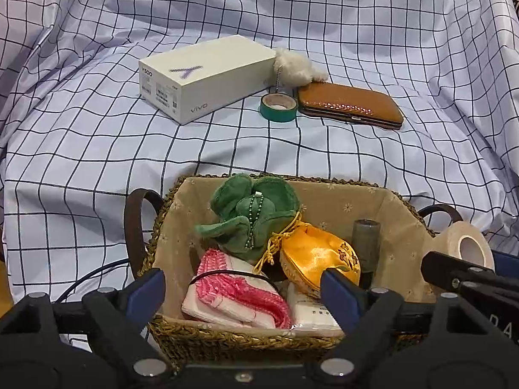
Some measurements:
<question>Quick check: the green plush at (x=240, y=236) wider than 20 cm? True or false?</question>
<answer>False.</answer>
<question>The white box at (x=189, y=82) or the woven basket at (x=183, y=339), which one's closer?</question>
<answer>The woven basket is closer to the camera.</answer>
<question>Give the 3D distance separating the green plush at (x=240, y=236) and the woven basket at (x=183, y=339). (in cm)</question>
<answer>Straight line: 10.5 cm.</answer>
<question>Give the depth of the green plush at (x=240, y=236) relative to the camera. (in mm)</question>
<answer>Approximately 257 mm.</answer>
